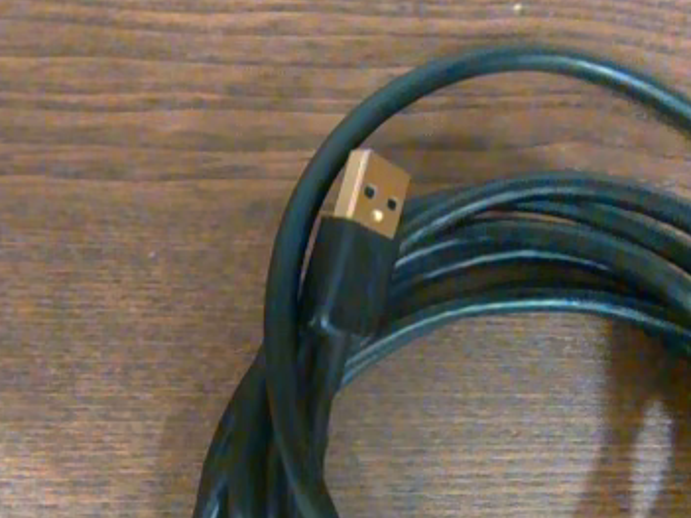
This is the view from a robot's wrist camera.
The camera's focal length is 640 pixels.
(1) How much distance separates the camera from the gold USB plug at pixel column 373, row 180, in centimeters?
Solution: 11.0 centimetres.
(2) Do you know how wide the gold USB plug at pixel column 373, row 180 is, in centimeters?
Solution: 1.2 centimetres.
